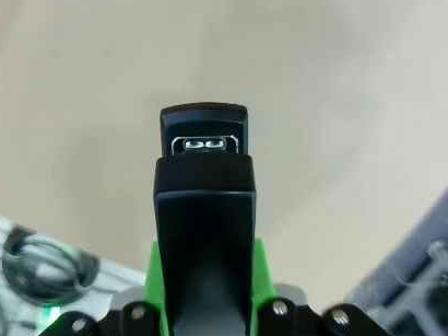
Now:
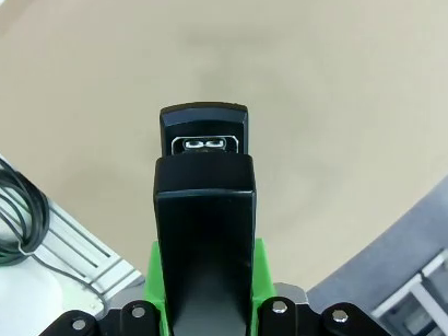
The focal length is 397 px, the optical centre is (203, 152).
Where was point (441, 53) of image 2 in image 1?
out of view
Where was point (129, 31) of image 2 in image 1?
[104, 66]
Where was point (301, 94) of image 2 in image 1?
[324, 75]
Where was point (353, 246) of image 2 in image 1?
[416, 211]
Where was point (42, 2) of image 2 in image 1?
out of view
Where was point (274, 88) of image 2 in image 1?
[291, 77]
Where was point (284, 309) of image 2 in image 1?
on the gripper
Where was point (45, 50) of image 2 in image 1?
[23, 115]
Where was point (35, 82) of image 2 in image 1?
[26, 150]
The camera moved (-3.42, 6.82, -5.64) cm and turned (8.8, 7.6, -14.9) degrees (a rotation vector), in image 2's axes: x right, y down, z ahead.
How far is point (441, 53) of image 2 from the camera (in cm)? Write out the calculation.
Same point in image 1: out of view, so can't triangulate
Depth by eye ≈ 40.3 cm
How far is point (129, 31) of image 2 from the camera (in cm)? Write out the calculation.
Same point in image 1: (104, 66)
Lens distortion: too large to triangulate
Depth by eye ≈ 35.4 cm
